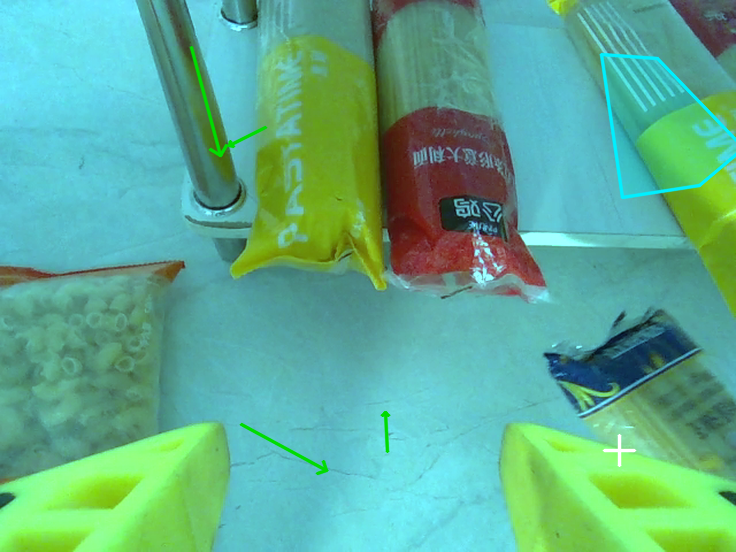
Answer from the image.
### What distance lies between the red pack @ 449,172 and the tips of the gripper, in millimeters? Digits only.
172

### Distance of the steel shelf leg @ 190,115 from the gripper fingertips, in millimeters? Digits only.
160

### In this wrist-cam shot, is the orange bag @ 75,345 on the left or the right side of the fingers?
left

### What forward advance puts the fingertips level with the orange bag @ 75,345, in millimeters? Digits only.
127

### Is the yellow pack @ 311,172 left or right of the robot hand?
left

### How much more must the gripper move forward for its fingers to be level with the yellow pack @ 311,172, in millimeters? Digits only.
143

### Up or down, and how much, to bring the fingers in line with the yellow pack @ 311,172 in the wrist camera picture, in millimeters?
24 up

